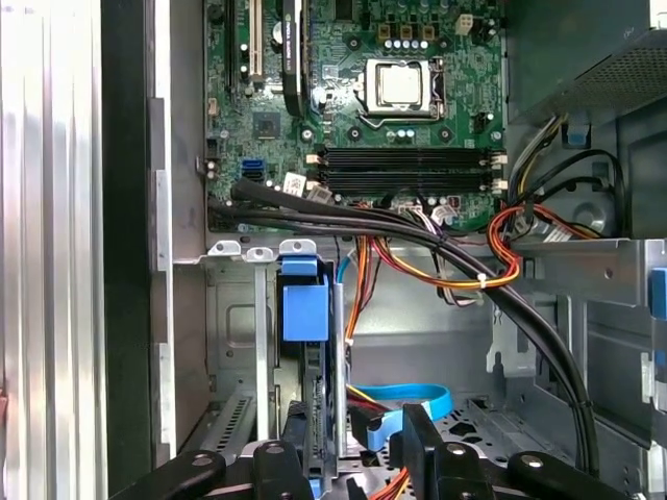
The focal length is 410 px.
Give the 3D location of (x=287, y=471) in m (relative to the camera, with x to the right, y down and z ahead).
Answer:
(-0.011, 0.049, 0.092)

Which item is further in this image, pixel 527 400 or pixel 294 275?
pixel 527 400

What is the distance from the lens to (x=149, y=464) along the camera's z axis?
17.4 centimetres

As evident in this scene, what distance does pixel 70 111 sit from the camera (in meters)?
0.340

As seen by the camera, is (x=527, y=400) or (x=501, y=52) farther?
(x=501, y=52)

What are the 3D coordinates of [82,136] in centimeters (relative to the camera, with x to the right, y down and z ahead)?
(-20.9, -9.9, 34.0)

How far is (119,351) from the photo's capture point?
0.172m

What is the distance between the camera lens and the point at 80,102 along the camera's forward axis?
1.116ft

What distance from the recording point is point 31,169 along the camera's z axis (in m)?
0.338

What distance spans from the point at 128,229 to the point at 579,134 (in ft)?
1.190

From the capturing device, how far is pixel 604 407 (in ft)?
0.745

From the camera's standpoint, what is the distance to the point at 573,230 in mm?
299

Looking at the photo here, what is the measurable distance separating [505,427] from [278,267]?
0.699ft

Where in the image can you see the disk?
[321,389]

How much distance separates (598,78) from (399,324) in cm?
22.6

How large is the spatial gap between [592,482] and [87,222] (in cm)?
37.1

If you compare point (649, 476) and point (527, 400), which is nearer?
point (649, 476)

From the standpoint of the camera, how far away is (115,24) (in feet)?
0.564
